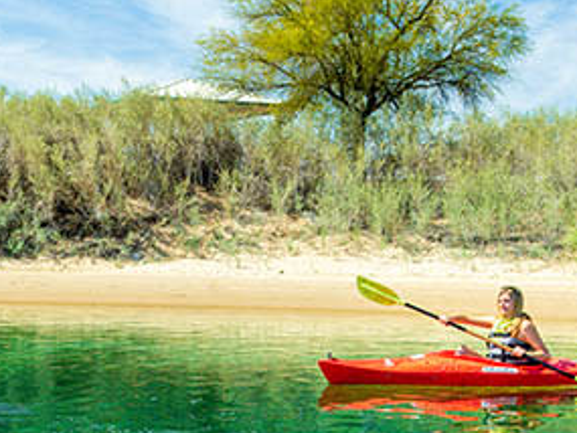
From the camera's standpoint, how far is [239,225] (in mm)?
23449

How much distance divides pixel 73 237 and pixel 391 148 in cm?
840

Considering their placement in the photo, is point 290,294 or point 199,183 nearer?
point 290,294

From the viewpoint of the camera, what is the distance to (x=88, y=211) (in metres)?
23.6

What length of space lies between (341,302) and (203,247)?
21.2 feet

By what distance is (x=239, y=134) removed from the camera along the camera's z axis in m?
26.2

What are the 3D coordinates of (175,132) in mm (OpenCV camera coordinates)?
(-3032, -2215, 25834)

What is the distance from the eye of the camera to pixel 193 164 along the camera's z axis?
84.1 ft

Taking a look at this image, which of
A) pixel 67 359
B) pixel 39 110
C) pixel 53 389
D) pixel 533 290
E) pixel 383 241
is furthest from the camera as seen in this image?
pixel 39 110

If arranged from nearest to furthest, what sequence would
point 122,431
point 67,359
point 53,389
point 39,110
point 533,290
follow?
point 122,431 → point 53,389 → point 67,359 → point 533,290 → point 39,110

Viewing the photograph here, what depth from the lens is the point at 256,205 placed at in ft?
80.3

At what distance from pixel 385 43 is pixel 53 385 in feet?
74.9

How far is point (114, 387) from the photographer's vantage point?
888 centimetres

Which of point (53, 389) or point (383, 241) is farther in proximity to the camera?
point (383, 241)

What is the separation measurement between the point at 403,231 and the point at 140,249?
6149 mm

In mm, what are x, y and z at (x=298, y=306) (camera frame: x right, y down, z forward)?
(180, 1602, 16751)

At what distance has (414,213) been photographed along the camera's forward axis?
2253 cm

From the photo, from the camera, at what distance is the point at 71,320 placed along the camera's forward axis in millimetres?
15099

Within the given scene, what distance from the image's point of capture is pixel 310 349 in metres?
11.9

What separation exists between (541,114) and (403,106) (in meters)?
5.42

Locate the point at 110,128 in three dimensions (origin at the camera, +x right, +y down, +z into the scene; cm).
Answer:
(-454, -221, 2461)

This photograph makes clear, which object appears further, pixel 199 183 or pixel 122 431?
pixel 199 183

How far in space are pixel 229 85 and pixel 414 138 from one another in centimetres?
757
